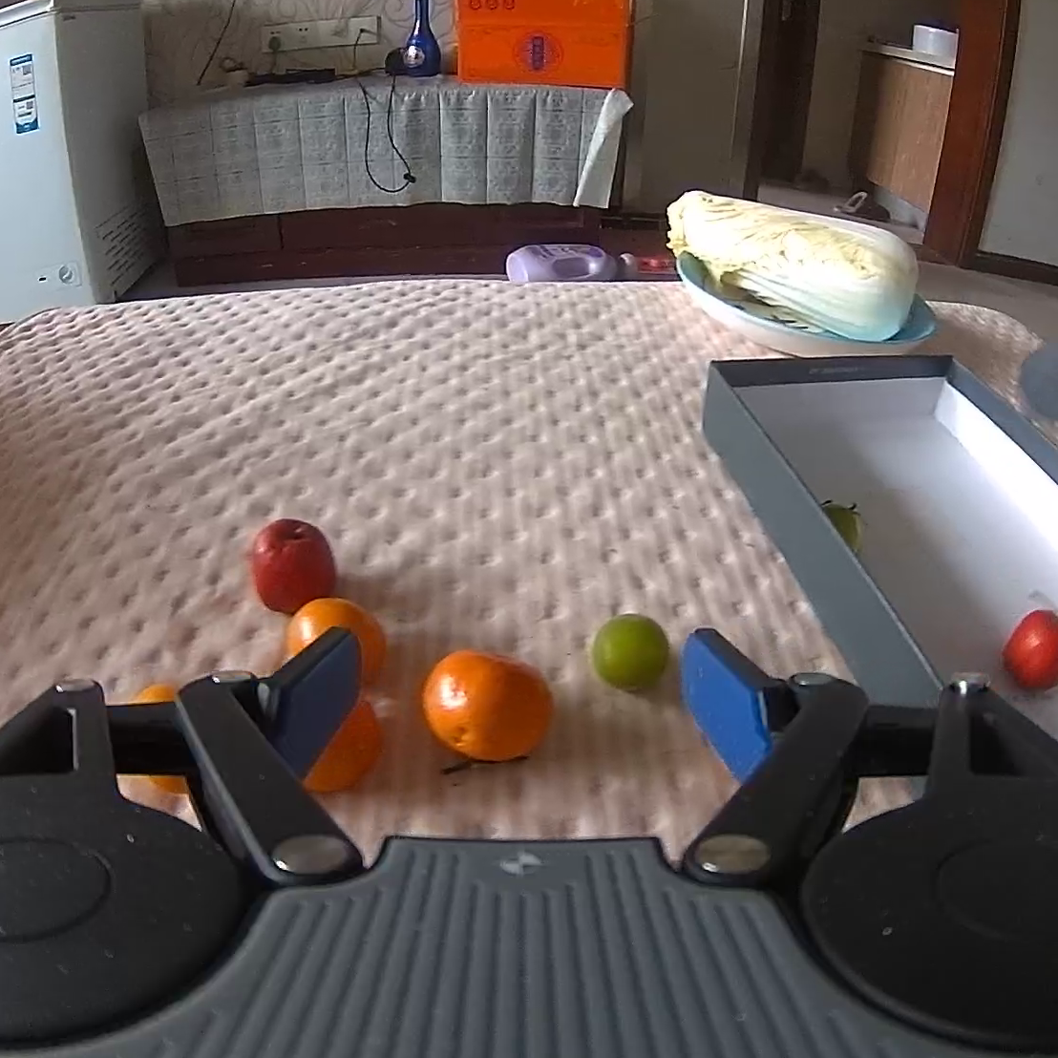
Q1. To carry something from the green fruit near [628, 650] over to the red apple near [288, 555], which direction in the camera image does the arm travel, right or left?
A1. left

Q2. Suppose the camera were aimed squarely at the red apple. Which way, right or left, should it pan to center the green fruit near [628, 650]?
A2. right

